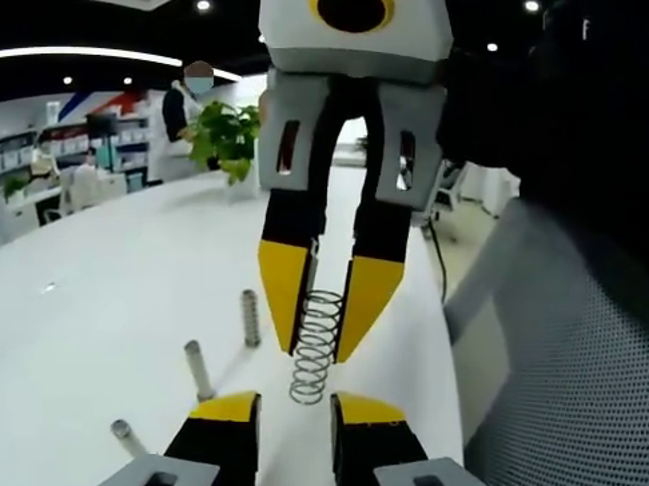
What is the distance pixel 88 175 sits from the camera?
201.6 centimetres

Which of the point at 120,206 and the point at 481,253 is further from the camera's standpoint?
the point at 120,206

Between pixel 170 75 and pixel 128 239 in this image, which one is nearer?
pixel 128 239

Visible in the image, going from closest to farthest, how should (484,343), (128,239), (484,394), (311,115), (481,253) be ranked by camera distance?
(311,115)
(484,394)
(484,343)
(481,253)
(128,239)

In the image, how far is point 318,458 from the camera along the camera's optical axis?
0.484 ft

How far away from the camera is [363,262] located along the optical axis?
0.108 m

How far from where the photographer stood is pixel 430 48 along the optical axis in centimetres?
8.6

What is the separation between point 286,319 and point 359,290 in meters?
0.032

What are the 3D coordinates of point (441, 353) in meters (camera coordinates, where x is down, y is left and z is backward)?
(0.108, -0.119, -0.252)

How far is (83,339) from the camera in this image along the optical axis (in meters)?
0.217

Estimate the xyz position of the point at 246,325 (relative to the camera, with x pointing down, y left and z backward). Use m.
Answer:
(0.077, 0.073, -0.251)

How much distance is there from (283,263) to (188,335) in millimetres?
210

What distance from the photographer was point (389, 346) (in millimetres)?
262

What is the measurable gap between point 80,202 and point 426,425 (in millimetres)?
3065

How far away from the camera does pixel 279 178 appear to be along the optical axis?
0.117m

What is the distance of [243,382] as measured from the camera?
0.209 metres

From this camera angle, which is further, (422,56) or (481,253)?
(481,253)

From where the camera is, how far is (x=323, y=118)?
0.390ft

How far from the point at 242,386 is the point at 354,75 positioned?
0.755 feet

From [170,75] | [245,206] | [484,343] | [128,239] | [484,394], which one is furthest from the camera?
[170,75]

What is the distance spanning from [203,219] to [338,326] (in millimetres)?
643

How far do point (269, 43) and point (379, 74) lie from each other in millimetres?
50

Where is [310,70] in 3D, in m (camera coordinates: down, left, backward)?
(-0.081, 0.005, -0.114)
